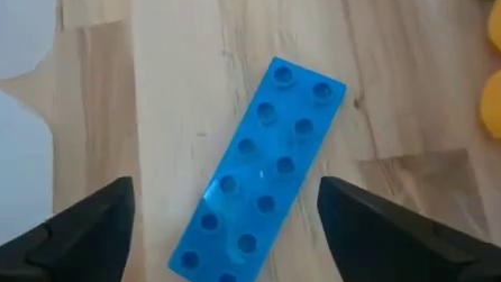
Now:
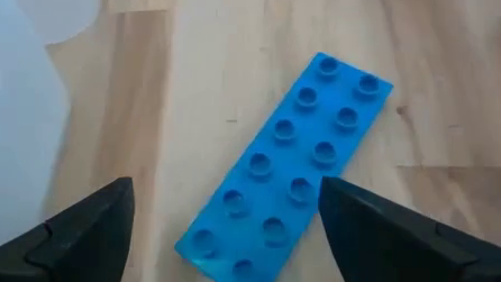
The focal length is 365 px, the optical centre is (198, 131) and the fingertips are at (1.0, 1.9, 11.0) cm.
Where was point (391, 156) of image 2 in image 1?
[349, 152]
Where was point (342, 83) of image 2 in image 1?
[298, 90]
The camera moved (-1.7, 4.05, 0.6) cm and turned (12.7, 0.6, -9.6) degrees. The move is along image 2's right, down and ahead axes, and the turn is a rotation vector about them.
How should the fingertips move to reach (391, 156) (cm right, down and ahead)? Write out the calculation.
Match in image 1: (349, 152)
Lens distortion: small
Without the rotation = (349, 152) rotated by (-12.7, -0.6, 9.6) degrees = (339, 261)
Disparity in y = 261 - 156 = 105 px
Pixels from centre = 261 - 131 = 130 px
Depth = (focal length × move down - pixels from centre × move ahead) / disparity = (365 × 4.05 - 130 × 0.6) / 105 = (1478.25 - 78) / 105 = 1400.25 / 105 = 13.3 cm
Right of the camera = (x - centre x) × depth / focal length = (391 - 198) × 13.3 / 365 = 7.0 cm
Down from the camera = (y - centre y) × depth / focal length = (156 - 131) × 13.3 / 365 = 0.9 cm
From the fingertips = (right, down, depth) - fingertips = (7.0, 0.9, 13.3) - (1.0, 1.9, 11.0) = (6.0, -1.0, 2.3) cm
Between the fingers? no
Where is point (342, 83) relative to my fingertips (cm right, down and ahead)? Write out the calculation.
Match in image 1: (298, 90)
Lens distortion: small
Without the rotation = (298, 90) rotated by (-12.7, -0.6, 9.6) degrees = (293, 188)
Disparity in y = 188 - 83 = 105 px
Pixels from centre = 188 - 131 = 57 px
Depth = (focal length × move down - pixels from centre × move ahead) / disparity = (365 × 4.05 - 57 × 0.6) / 105 = (1478.25 - 34.2) / 105 = 1444.05 / 105 = 13.8 cm
Right of the camera = (x - centre x) × depth / focal length = (342 - 198) × 13.8 / 365 = 5.4 cm
Down from the camera = (y - centre y) × depth / focal length = (83 - 131) × 13.8 / 365 = -1.8 cm
From the fingertips = (right, down, depth) - fingertips = (5.4, -1.8, 13.8) - (1.0, 1.9, 11.0) = (4.4, -3.7, 2.8) cm
Between the fingers? no
